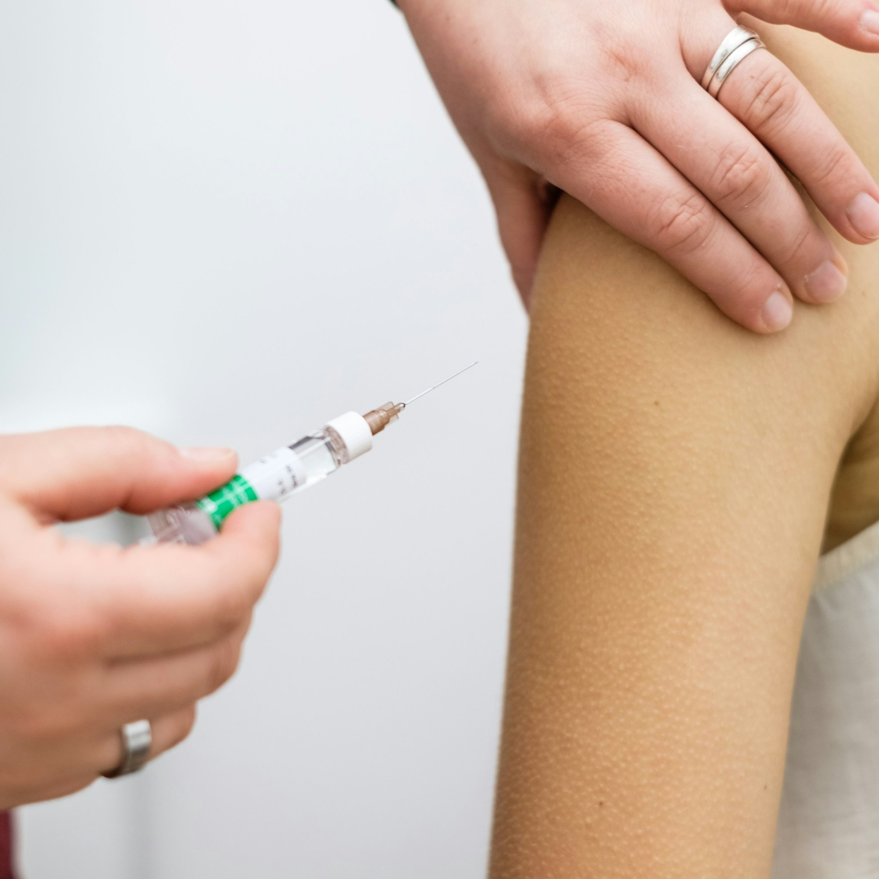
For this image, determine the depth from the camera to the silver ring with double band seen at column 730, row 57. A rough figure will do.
~34 cm.
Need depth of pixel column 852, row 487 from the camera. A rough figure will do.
~37 cm.
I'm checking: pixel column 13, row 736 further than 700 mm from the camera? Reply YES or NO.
NO.
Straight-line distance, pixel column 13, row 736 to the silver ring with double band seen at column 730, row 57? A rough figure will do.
~25 cm.
